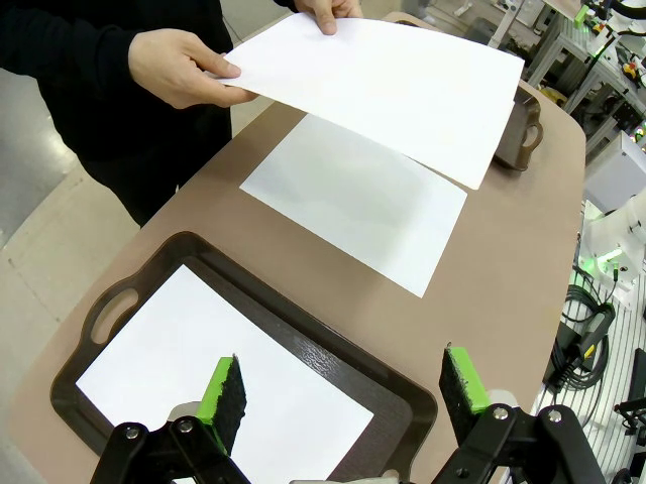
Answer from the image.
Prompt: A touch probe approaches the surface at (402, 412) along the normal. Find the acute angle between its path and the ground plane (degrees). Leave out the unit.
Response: 87

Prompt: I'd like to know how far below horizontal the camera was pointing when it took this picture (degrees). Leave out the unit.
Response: 63

